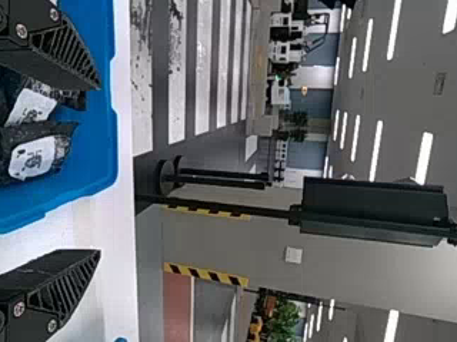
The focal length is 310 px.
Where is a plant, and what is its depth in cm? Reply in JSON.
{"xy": [282, 324], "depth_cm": 1014.1}
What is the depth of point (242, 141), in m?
6.49
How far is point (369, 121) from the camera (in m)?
6.76
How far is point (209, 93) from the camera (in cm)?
379.4
